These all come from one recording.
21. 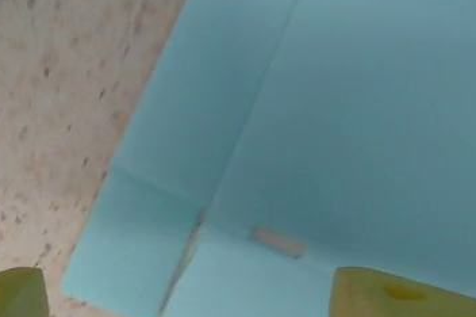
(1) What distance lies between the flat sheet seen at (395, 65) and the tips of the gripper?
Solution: Roughly 14.0 cm.
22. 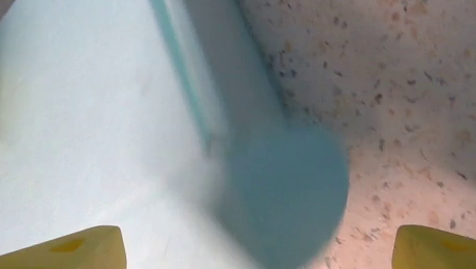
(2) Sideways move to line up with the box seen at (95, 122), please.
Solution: Left by 5.5 cm.
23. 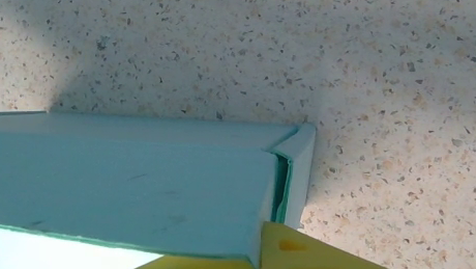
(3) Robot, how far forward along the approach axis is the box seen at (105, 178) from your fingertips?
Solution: Roughly 1.7 cm.
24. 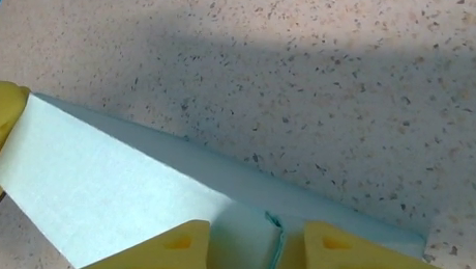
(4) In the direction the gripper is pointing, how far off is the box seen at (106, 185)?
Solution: Roughly 3.2 cm.
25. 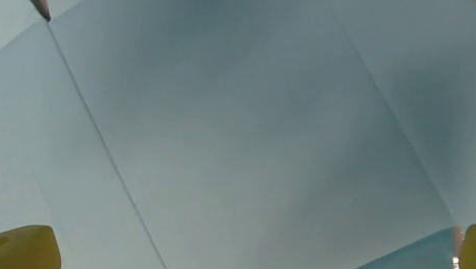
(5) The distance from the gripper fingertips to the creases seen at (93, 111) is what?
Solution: Roughly 10.1 cm.
